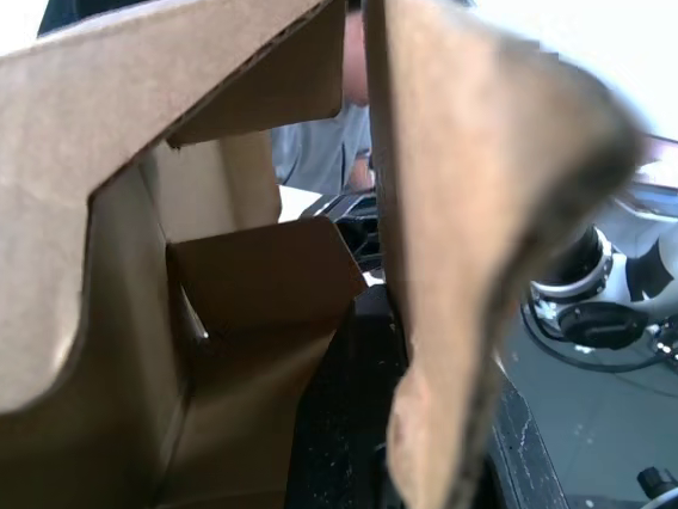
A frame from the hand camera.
Need depth of the surface at (455, 256) from the camera.
0.05 metres from the camera.
How far from the camera would you say the surface at (421, 110) is?
Around 0.06 metres.
From the camera, how far is the surface at (36, 155)?
Looks like 0.06 metres.
